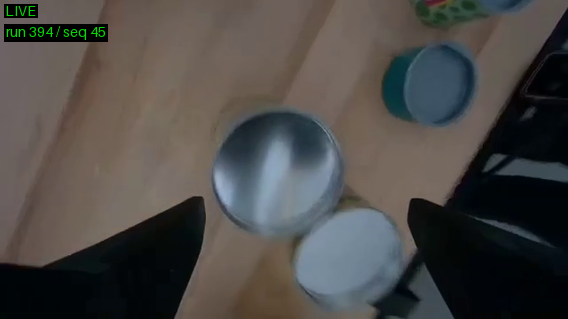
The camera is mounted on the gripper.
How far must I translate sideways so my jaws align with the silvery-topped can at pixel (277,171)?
Left by 1.5 centimeters

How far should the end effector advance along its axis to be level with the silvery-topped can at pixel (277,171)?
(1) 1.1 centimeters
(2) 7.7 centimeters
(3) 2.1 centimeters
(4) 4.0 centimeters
(4) 4.0 centimeters

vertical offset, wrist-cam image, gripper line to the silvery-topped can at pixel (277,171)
Up by 0.1 centimeters

